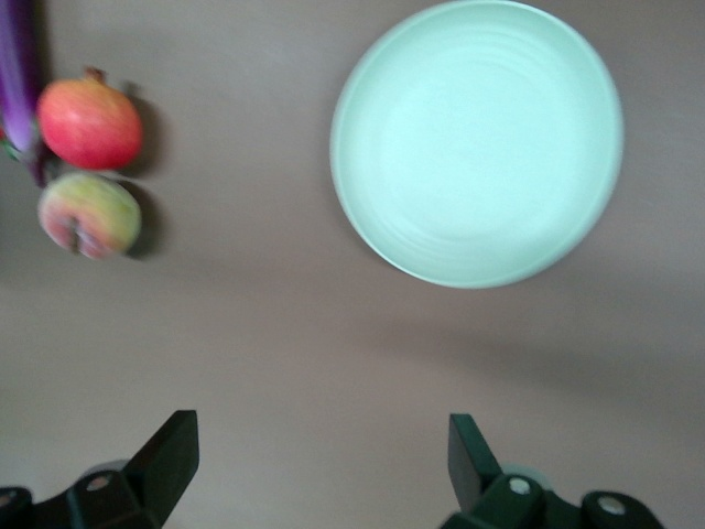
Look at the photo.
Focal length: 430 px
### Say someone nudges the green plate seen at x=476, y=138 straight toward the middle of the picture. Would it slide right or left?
left

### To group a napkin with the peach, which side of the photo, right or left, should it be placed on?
left

